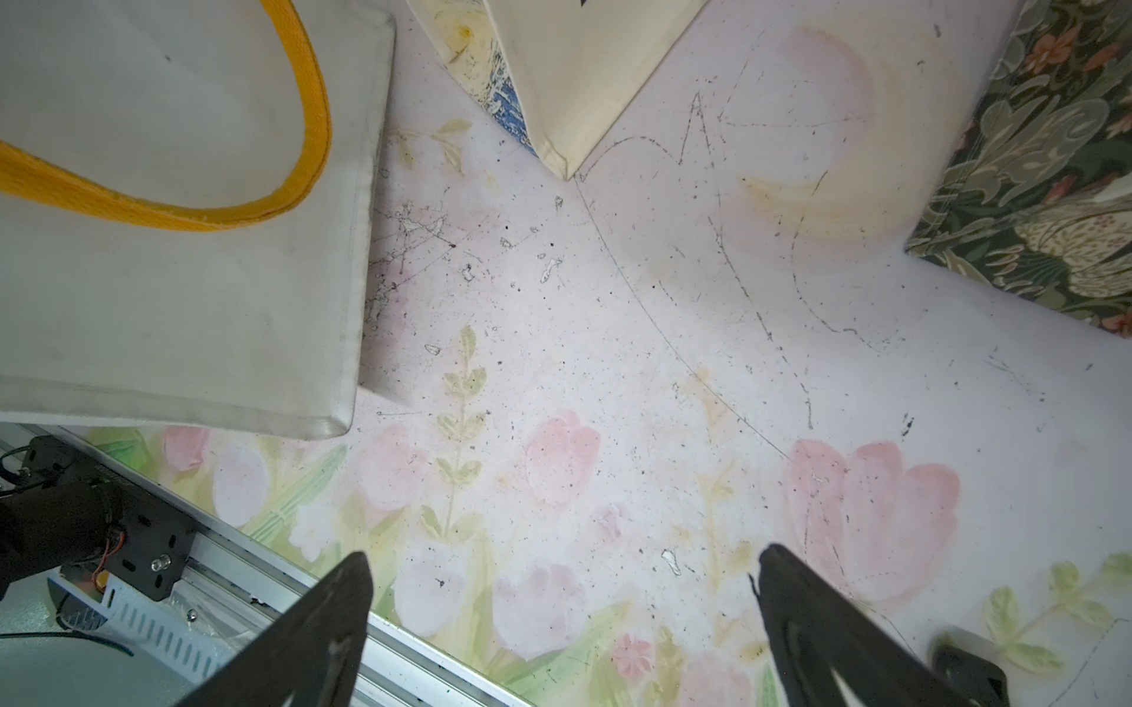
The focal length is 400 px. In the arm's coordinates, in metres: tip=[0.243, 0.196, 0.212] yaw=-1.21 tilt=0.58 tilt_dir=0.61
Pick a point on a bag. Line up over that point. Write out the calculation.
Bag: at (536, 82)
Spot straight below the gripper: (605, 447)
Offset right in the picture ≈ -0.037 m
Offset up in the picture ≈ 0.208 m
Picture right, in the arm's axes = (cos(yaw), sin(yaw)) = (cos(-1.21), sin(-1.21)) = (0.353, -0.936)
Picture up, in the arm's axes = (-sin(yaw), cos(yaw)) = (0.936, 0.353)
Move = offset right × picture right + offset up × picture up = -0.037 × (0.353, -0.936) + 0.208 × (0.936, 0.353) = (0.182, 0.108) m
New position = tip + move = (0.243, 0.196) + (0.182, 0.108) = (0.425, 0.304) m
Distance to move = √(0.182² + 0.108²) = 0.212 m
Lined up already (within 0.02 m)? 0.212 ≥ 0.02, so no
